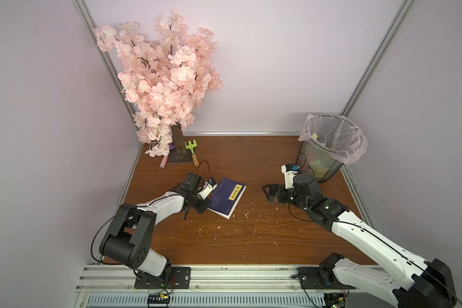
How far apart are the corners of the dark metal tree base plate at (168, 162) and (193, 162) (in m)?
0.137
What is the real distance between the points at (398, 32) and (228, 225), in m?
1.044
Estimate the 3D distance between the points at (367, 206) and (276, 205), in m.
0.459
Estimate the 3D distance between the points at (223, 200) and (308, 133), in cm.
48.4
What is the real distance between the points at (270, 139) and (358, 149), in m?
0.501
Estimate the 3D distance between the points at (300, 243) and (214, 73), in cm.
83.5
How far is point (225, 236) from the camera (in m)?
0.853
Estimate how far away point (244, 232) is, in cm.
85.9
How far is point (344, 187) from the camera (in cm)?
100.1
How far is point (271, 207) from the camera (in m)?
0.937
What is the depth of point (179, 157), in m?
1.127
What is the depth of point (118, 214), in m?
0.478
